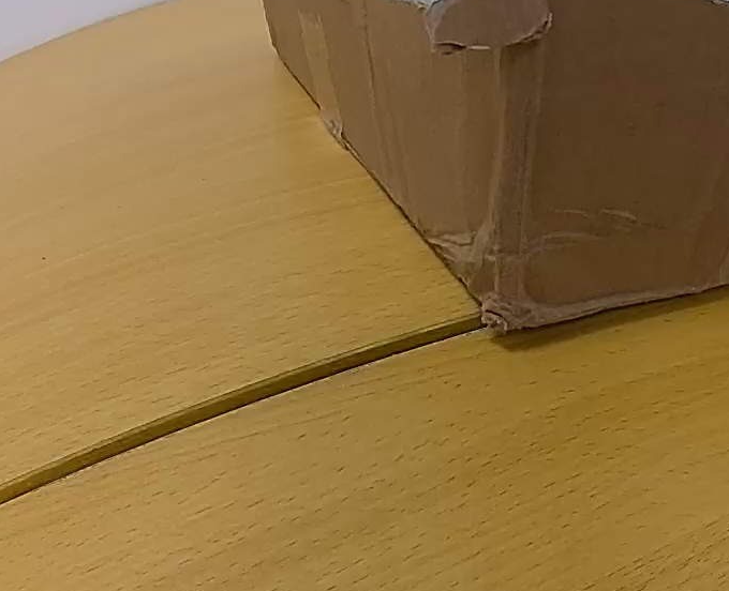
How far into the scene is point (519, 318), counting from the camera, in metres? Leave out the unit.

0.167

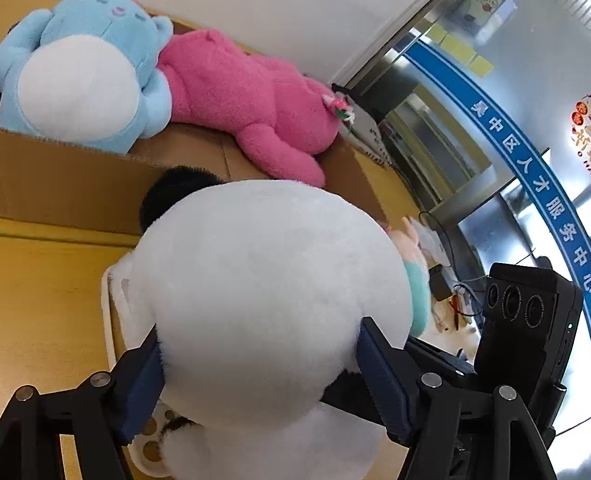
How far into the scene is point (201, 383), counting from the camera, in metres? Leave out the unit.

0.093

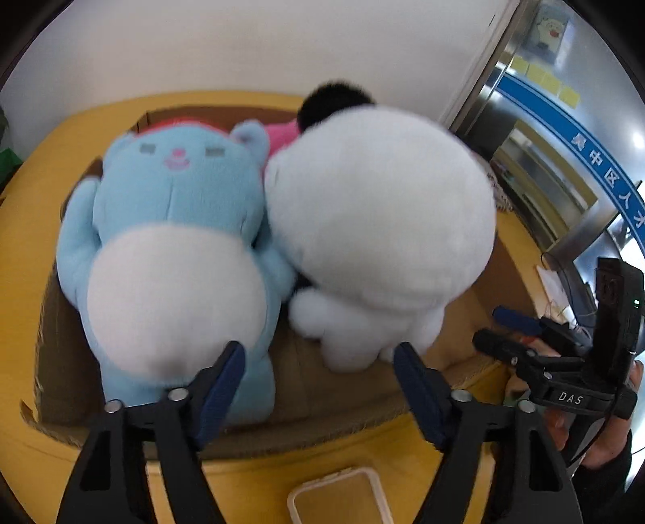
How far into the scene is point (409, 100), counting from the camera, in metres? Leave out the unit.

0.668

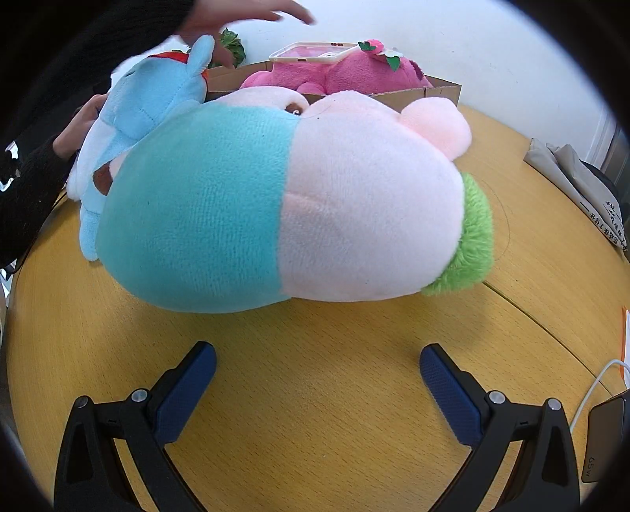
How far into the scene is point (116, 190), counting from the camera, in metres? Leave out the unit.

0.062

